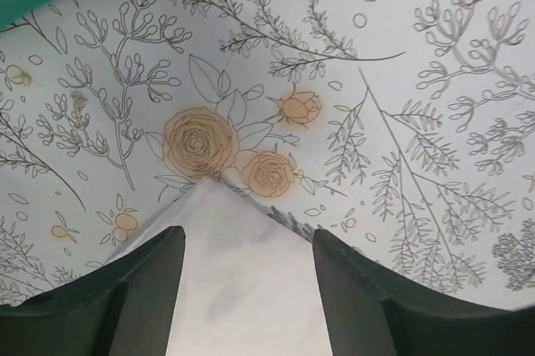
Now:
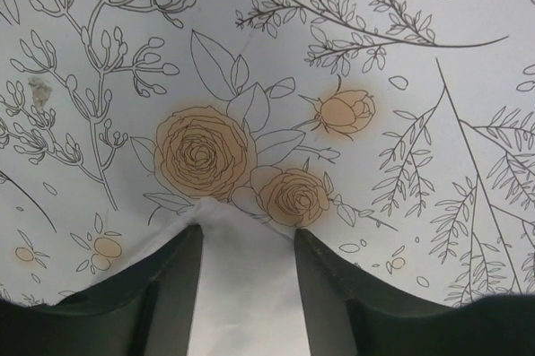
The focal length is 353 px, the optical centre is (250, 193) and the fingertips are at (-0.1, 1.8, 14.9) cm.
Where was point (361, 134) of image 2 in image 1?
[313, 124]
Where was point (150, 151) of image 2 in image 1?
[160, 142]
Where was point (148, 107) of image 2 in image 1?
[158, 109]
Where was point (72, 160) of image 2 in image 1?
[100, 152]
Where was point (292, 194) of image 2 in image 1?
[266, 171]
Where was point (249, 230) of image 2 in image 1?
[235, 203]
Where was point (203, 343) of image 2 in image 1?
[203, 301]
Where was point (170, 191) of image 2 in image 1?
[175, 173]
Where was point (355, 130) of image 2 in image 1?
[308, 121]
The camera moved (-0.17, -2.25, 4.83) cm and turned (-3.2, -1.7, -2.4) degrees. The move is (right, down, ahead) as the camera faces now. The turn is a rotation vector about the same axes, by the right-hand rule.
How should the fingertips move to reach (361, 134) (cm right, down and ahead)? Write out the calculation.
Match in image 1: (313, 124)
Lens distortion: small
Corrected for the turn = (313, 124) rotated by (3.2, 1.7, 2.4) degrees = (328, 106)
Shift in x = 328 − 361 = -33 px
Pixels from centre = 328 − 250 = 78 px
Depth = (focal length × move right − pixels from centre × move ahead) / shift = (353 × (-0.17) − 78 × 4.83) / (-33) = (-60.01 − 376.74) / (-33) = -436.75 / (-33) = 13.2 cm
Right of the camera = (x − centre x) × depth / focal length = (361 − 250) × 13.2 / 353 = 4.2 cm
Down from the camera = (y − centre y) × depth / focal length = (134 − 193) × 13.2 / 353 = -2.2 cm
From the fingertips = (right, down, depth) − fingertips = (4.2, -2.2, 13.2) − (-0.1, 1.8, 14.9) = (4.3, -4.0, -1.7) cm
If I closed now, would that point be between the fingertips? no
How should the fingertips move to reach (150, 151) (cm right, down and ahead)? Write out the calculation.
Match in image 1: (160, 142)
Lens distortion: small
Corrected for the turn = (160, 142) rotated by (3.2, 1.7, 2.4) degrees = (173, 119)
Shift in y = 119 − 151 = -32 px
Pixels from centre = 119 − 193 = -74 px
Depth = (focal length × move down − pixels from centre × move ahead) / shift = (353 × (-2.25) − (-74) × 4.83) / (-32) = (-794.25 − (-357.42)) / (-32) = -436.83 / (-32) = 13.7 cm
Right of the camera = (x − centre x) × depth / focal length = (150 − 250) × 13.7 / 353 = -3.9 cm
Down from the camera = (y − centre y) × depth / focal length = (151 − 193) × 13.7 / 353 = -1.6 cm
From the fingertips = (right, down, depth) − fingertips = (-3.9, -1.6, 13.7) − (-0.1, 1.8, 14.9) = (-3.8, -3.4, -1.2) cm
If I closed now, would that point be between the fingertips? no
